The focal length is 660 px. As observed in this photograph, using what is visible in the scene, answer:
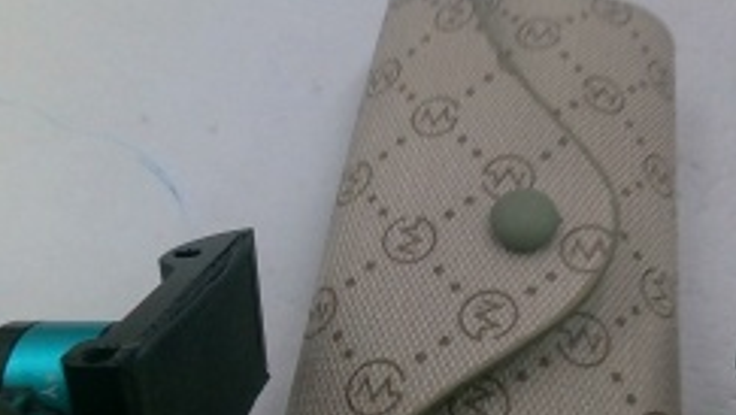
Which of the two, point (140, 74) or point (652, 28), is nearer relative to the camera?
point (652, 28)

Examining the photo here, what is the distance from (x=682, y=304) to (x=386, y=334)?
65 mm

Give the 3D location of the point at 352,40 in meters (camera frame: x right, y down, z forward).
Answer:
(-0.003, -0.039, 0.162)

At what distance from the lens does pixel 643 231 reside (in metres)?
0.10

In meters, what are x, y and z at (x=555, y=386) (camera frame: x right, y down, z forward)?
(0.026, 0.025, 0.087)

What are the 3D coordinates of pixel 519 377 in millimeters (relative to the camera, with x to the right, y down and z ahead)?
(21, 24, 88)

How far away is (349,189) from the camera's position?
110 millimetres

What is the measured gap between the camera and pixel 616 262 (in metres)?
0.10

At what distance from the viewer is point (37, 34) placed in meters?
0.17

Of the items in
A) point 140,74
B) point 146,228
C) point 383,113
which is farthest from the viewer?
point 140,74

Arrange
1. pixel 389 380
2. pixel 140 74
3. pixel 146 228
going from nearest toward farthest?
1. pixel 389 380
2. pixel 146 228
3. pixel 140 74

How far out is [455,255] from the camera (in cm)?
9.5

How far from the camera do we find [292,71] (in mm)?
158

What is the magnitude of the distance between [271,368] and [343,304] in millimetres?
29

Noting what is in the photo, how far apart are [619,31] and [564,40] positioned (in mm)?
13

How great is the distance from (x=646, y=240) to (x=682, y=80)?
0.07 meters

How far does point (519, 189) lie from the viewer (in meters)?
0.10

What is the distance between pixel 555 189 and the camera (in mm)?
98

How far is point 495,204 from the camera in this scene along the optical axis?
0.10 m

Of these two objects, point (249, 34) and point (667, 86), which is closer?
point (667, 86)

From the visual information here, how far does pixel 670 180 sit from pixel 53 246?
0.12 m

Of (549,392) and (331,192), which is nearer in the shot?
(549,392)
